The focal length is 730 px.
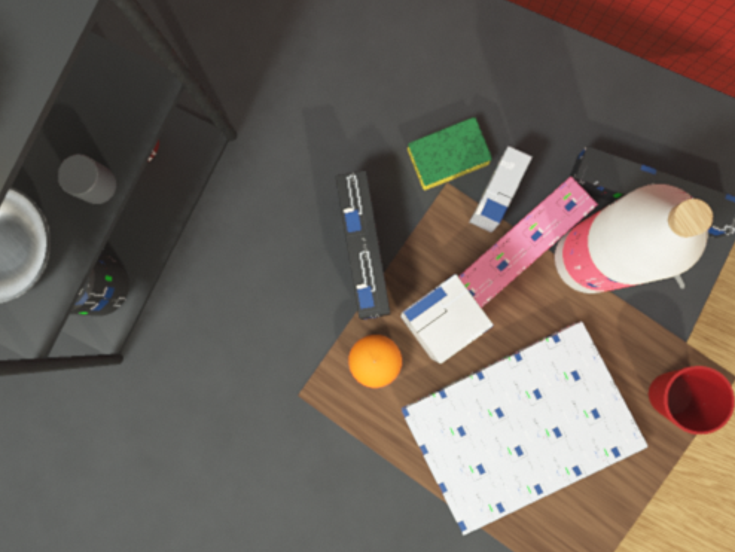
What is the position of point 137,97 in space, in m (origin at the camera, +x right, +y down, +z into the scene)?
(-0.237, -0.184, 0.746)

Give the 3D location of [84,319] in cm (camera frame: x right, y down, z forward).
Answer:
(-37.1, 5.6, 93.7)

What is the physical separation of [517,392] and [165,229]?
1.607ft

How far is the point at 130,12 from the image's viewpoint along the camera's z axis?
0.58 meters

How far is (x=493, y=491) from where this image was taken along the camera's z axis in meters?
0.88

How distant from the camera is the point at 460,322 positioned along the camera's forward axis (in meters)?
0.75

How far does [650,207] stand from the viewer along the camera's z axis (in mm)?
664

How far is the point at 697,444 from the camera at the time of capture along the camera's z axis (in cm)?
174.9

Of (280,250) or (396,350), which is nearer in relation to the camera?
(396,350)

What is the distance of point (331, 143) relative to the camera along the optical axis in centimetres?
95.5

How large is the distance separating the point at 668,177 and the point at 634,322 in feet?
0.58

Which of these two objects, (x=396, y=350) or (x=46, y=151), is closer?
(x=46, y=151)

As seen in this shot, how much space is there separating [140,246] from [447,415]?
1.472 feet

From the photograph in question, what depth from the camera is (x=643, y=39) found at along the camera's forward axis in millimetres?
1174

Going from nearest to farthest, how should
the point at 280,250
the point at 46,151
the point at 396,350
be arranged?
1. the point at 46,151
2. the point at 396,350
3. the point at 280,250

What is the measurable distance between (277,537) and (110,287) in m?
0.38

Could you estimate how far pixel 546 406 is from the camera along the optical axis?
884mm

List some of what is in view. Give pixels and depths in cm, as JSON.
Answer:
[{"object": "sponge", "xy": [450, 153], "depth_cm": 92.1}, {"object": "cup", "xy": [694, 399], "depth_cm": 90.1}, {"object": "bottle", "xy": [634, 240], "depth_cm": 67.5}, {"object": "box", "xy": [447, 319], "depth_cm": 75.3}]
